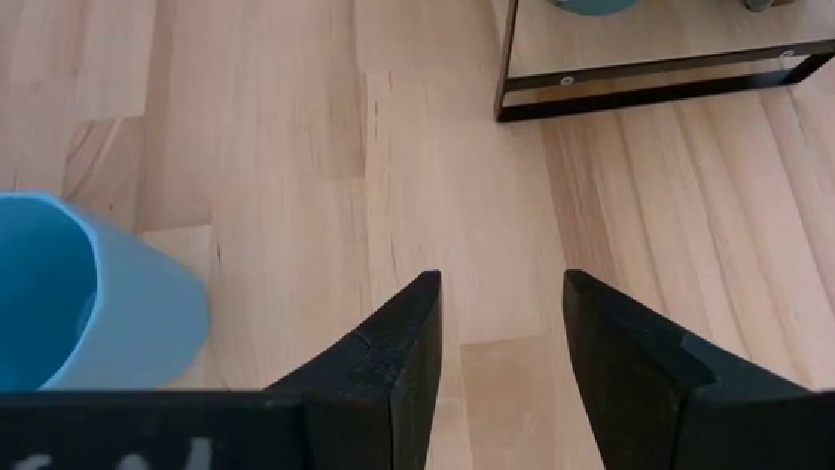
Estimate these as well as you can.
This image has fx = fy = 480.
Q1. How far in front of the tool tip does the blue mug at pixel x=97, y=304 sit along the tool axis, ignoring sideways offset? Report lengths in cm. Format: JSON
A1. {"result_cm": 5.6}

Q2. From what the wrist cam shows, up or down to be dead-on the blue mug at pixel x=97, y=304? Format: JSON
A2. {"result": "down"}

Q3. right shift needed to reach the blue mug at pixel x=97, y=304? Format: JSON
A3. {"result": false}

